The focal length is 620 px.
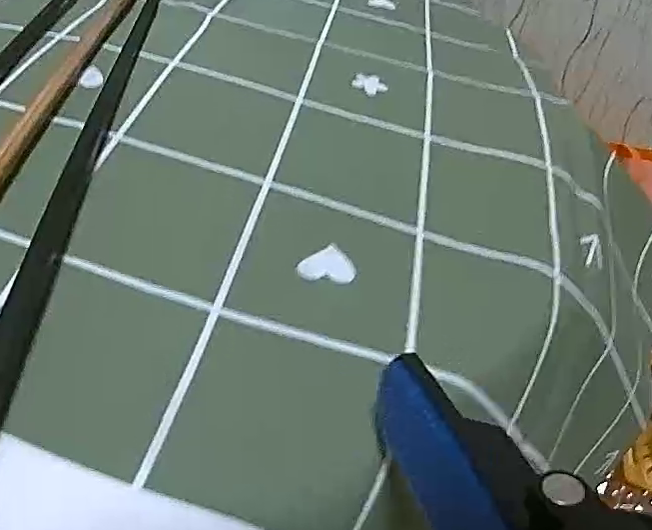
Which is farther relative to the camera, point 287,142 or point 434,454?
point 287,142

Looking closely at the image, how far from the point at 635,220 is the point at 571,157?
0.205ft

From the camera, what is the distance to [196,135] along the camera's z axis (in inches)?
7.38

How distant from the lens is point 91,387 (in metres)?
0.122

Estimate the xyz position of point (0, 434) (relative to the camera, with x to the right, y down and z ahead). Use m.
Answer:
(-0.063, 0.036, 0.108)

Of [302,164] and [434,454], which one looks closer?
[434,454]

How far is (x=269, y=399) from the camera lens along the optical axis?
0.435 ft

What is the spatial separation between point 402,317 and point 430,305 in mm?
10

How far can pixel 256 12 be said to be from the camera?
259 mm

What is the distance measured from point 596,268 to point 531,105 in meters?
0.078

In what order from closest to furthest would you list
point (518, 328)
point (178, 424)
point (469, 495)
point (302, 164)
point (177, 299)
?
1. point (469, 495)
2. point (178, 424)
3. point (177, 299)
4. point (518, 328)
5. point (302, 164)

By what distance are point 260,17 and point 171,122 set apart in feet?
0.314

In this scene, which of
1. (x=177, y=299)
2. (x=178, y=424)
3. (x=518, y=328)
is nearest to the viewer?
(x=178, y=424)

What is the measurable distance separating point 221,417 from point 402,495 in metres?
0.045

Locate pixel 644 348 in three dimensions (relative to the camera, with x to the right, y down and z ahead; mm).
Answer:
(151, 40, 258)

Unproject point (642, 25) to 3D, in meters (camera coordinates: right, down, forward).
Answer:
(0.392, -0.259, 0.617)

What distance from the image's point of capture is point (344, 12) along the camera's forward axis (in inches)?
11.19

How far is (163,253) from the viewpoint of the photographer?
0.501ft

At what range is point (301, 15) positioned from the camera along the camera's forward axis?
27.0 centimetres

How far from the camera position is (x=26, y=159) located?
0.161m

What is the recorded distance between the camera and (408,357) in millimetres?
125

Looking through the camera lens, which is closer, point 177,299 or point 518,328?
point 177,299

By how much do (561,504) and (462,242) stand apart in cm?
11.2
